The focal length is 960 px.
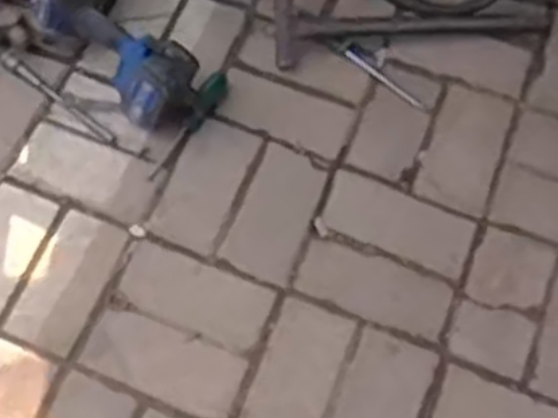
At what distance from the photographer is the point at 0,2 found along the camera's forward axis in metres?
1.304

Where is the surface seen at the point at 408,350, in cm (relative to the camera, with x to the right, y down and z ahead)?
(14.7, 16.5, 117.2)

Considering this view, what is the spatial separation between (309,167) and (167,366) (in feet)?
1.078

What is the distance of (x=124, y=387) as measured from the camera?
110.2 centimetres

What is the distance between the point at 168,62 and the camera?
120.2 centimetres

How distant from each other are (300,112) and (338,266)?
0.742ft

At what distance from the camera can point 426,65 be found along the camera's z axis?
1.364 meters

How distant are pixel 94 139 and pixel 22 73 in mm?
142

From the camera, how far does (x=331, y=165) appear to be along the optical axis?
1.281m

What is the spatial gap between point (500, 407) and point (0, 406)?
0.574m

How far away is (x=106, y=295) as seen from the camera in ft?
3.802

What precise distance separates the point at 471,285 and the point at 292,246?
0.219 meters

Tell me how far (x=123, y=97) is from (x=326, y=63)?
0.971 feet

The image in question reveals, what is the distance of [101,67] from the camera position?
1.303 metres

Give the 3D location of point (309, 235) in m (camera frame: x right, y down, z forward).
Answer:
(0.036, 0.033, 1.236)

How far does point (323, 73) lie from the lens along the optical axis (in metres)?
1.350

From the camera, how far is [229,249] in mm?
1210

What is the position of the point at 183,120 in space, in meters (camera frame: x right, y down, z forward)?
(-0.127, -0.117, 1.263)
